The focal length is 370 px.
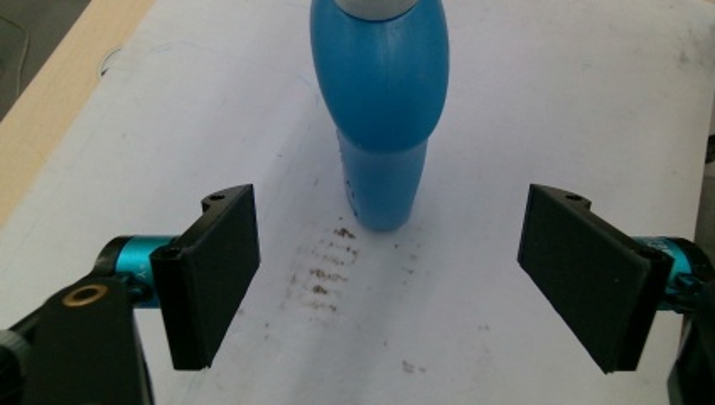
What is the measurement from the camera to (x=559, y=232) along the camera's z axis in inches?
3.63

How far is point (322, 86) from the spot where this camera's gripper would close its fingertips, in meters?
0.06

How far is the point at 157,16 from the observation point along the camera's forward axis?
0.35m

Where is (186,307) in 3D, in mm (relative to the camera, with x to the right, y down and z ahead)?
(-34, 21, 73)

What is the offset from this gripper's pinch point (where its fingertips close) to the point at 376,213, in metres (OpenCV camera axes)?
(0.002, 0.005, 0.120)

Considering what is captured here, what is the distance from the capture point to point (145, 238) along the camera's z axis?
82 mm

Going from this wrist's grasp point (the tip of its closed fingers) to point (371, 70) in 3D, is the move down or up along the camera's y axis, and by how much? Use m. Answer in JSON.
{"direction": "up", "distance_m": 0.048}

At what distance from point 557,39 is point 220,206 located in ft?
1.12

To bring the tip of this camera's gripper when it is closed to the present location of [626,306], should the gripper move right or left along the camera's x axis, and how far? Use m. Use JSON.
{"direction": "right", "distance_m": 0.043}

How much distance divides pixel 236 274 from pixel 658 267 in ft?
0.30

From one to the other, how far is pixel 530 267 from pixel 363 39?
92mm

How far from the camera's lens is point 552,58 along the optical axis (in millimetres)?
313

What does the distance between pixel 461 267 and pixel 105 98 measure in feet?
1.11

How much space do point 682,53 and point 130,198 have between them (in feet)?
1.56

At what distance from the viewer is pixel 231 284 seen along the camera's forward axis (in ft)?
0.30

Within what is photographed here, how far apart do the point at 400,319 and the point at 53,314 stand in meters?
0.22

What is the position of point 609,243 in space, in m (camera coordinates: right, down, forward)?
(0.052, 0.009, 0.075)

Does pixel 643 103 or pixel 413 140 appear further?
pixel 643 103

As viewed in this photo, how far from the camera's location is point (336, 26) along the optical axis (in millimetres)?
129

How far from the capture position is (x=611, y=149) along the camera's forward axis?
28.5 centimetres

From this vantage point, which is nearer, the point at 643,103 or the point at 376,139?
the point at 376,139

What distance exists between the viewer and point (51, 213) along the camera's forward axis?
0.973 ft

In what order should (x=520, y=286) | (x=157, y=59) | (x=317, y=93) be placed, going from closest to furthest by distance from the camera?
(x=520, y=286) < (x=317, y=93) < (x=157, y=59)

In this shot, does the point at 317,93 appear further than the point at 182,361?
Yes

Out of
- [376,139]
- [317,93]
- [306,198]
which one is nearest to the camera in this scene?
[376,139]

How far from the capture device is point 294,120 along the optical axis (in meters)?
0.31

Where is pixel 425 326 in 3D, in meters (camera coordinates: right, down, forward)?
(0.047, 0.086, 0.254)
